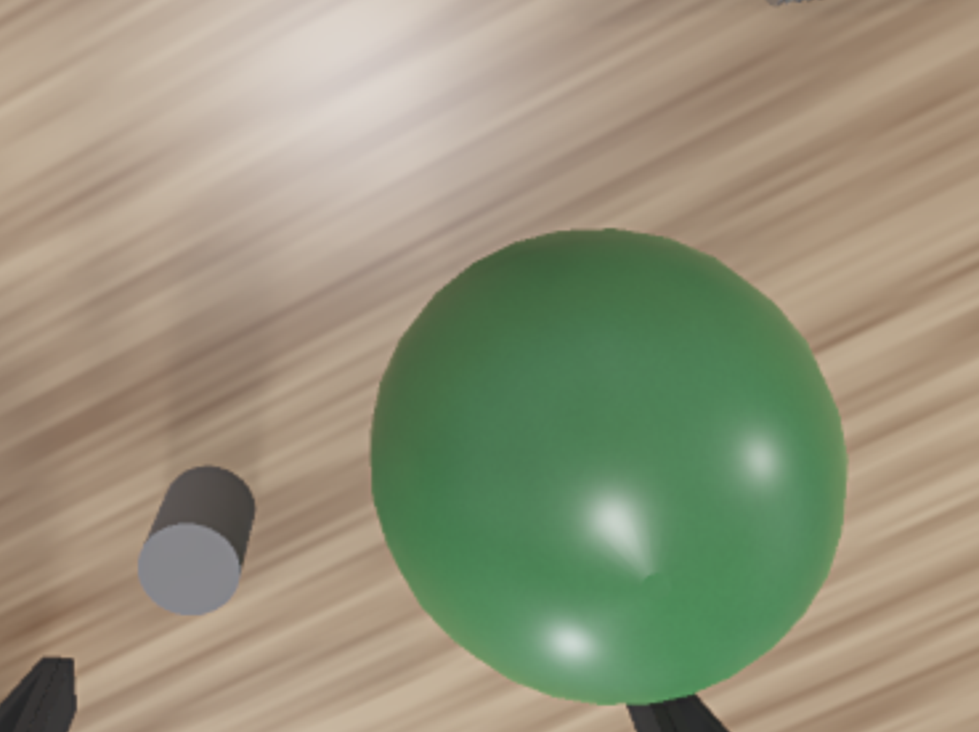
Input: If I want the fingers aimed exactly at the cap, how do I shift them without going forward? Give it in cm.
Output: 2.6 to the left and 2.7 up
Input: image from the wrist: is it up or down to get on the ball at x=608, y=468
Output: up
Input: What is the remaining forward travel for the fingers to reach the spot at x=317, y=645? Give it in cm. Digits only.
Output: 2.1
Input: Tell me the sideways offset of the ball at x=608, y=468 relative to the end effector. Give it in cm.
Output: 3.0 to the right
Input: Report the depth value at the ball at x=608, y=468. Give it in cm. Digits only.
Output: 11.5
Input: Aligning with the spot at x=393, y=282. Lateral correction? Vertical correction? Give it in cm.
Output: 0.7 to the right and 6.5 up
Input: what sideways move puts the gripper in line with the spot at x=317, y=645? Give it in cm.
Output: 0.7 to the left
